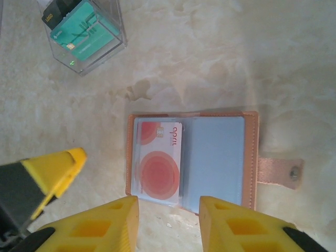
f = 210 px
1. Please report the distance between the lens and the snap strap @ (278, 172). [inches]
Roughly 7.0 inches
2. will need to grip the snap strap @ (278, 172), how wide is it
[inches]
Roughly 0.9 inches
